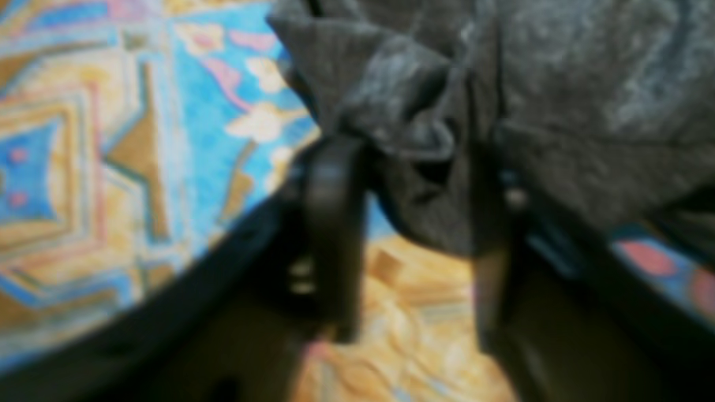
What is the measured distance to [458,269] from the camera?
0.112 metres

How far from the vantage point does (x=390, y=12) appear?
0.136 metres

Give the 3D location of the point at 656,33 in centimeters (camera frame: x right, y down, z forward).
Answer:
(8.5, -4.8, 11.3)

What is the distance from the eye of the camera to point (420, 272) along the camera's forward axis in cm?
11.4

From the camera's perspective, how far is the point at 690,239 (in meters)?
0.107

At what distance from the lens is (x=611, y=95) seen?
0.361 ft

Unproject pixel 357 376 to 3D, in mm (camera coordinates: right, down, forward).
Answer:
(0, 44, 108)

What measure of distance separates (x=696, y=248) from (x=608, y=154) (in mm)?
36

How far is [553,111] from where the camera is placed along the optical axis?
112 mm

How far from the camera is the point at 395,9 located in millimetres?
135

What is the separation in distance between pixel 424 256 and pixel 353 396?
38mm

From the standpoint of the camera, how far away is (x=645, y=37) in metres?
0.113

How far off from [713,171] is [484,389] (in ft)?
0.274

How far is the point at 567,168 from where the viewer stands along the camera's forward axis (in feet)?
0.356

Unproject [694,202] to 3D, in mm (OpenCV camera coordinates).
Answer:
(91, 1, 106)
